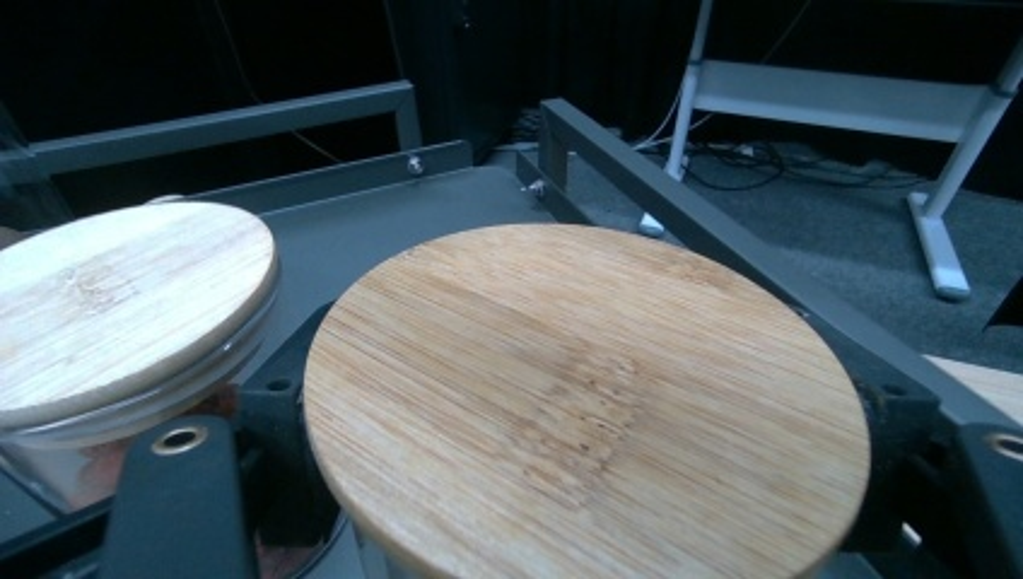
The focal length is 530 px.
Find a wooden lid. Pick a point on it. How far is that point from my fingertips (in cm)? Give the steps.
Where the fingertips would meet: at (551, 320), depth ~ 11.2 cm
Wooden lid: at (585, 413), depth ~ 6.0 cm
Ahead = object depth - fingertip depth = 6.0 - 11.2 = -5.2 cm
Right of the fingertips ~ 0.0 cm
Down from the fingertips ~ 0.8 cm
Total distance = sqrt(ahead**2 + right**2 + down**2) = sqrt((-5.2)**2 + 0.0**2 + 0.8**2) = 5.3 cm
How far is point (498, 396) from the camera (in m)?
0.062
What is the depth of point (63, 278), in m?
0.108
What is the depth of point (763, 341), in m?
0.071
